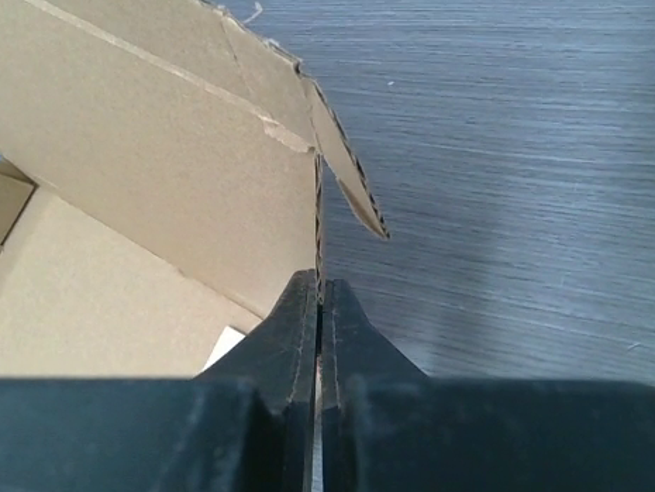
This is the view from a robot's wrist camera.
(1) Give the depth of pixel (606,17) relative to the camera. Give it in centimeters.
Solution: Estimated at 24.7 centimeters.
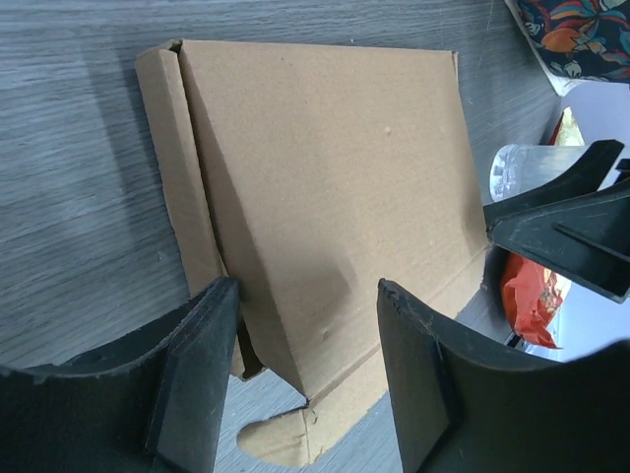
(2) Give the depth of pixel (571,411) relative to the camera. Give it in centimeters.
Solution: Estimated at 4.4 centimeters.
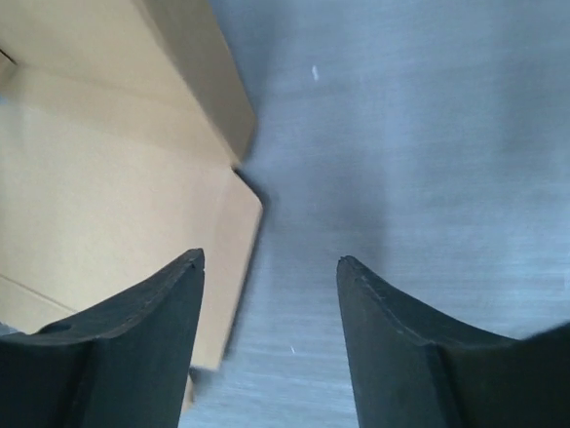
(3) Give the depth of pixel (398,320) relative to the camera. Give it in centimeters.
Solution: Estimated at 8.5 centimeters.
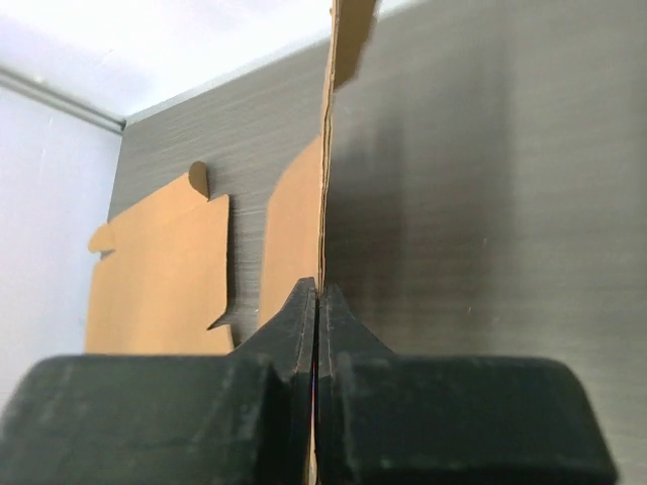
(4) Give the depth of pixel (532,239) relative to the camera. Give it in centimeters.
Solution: Estimated at 29.9 centimeters.
